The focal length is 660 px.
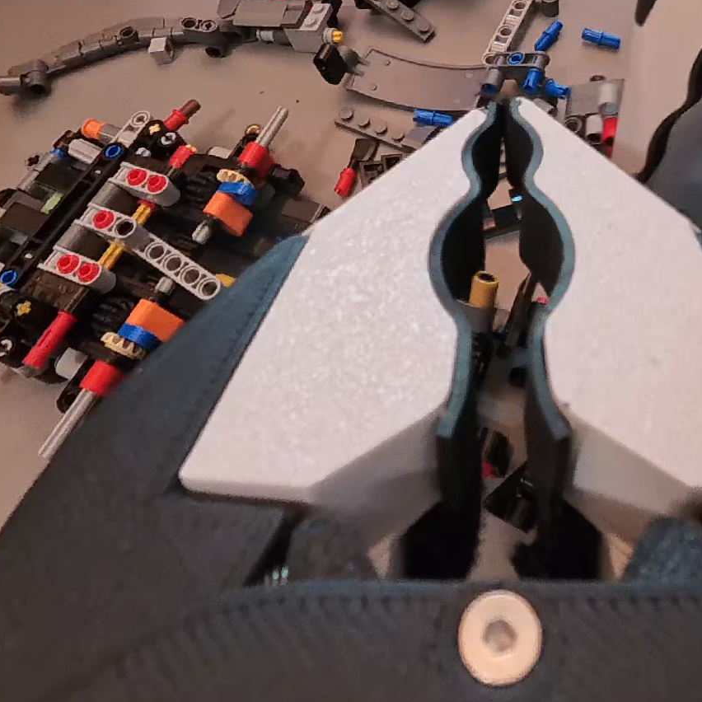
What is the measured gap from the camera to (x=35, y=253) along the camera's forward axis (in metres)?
0.230

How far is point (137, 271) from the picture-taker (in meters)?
0.234

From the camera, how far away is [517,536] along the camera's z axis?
0.194 m

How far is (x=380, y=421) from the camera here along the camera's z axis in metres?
0.074

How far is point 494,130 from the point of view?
11.6cm

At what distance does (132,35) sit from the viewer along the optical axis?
293 mm

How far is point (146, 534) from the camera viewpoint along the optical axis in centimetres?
7.1
